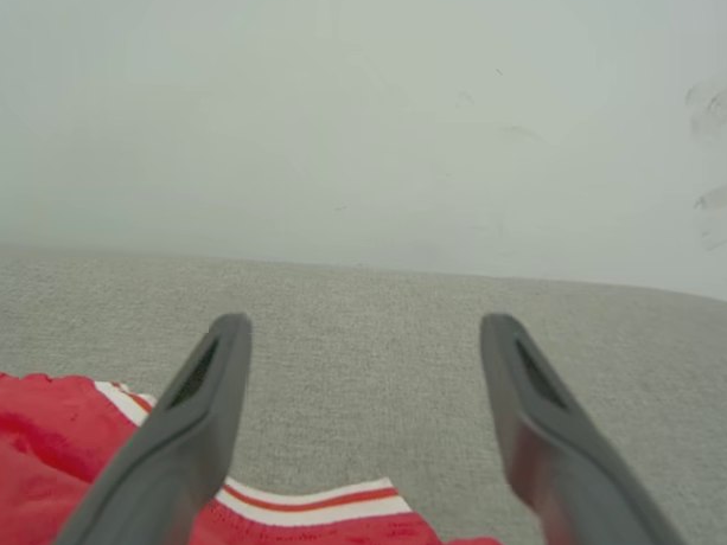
1. Looking at this photo, what's the depth of the point at (93, 344) in centimetres?
30.1 cm
2. What's the distance to the point at (655, 455) from the camera position in centimetres?
26.4 cm
3. Next, the distance between the point at (370, 37) and the point at (676, 38). Give it in centimetres.
26.7 cm
4. The point at (568, 475) or the point at (591, 12): which one is nearer the camera?
the point at (568, 475)
5. How far off is the point at (93, 344) from the point at (568, 475) in centimetres?
28.4 cm
